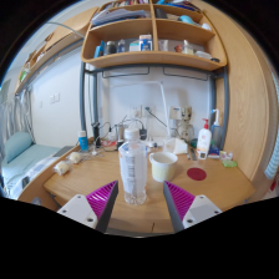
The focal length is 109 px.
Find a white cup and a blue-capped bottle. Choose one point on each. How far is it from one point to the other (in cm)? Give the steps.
White cup: at (164, 166), depth ~ 31.8 cm
Blue-capped bottle: at (84, 141), depth ~ 52.6 cm
Gap across the image ~ 37.7 cm
Depth gap = 52.6 - 31.8 = 20.8 cm
Straight-line distance = sqrt(gap across the image**2 + depth gap**2) = sqrt(37.7**2 + 20.8**2) = 43.1 cm
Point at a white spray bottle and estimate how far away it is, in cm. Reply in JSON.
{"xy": [203, 137], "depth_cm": 49.1}
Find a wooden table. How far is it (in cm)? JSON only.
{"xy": [78, 182], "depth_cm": 33.2}
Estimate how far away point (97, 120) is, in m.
0.748
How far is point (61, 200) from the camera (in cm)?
23.1
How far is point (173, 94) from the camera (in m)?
0.658
